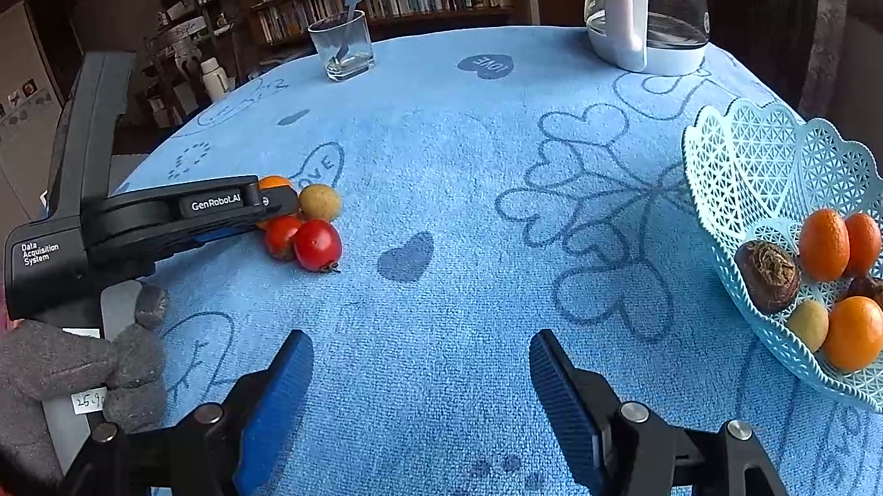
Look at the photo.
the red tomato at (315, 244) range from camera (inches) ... 8.2
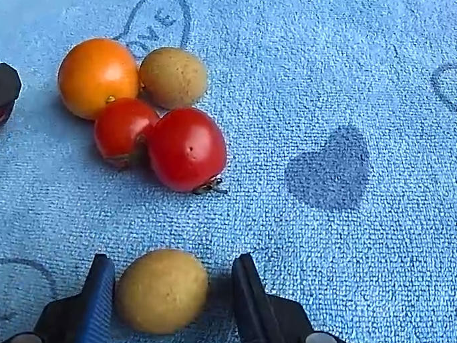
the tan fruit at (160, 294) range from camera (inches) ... 4.3
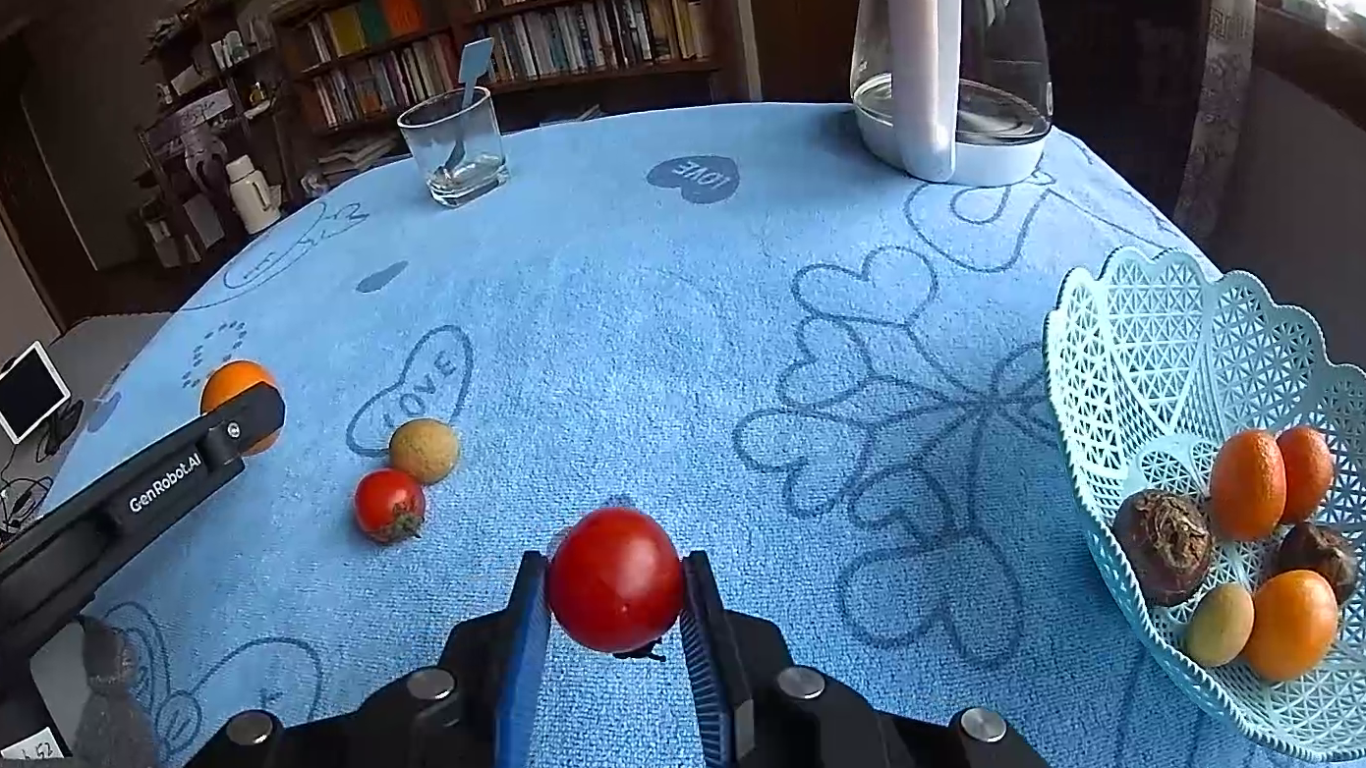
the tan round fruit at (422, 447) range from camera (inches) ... 8.8
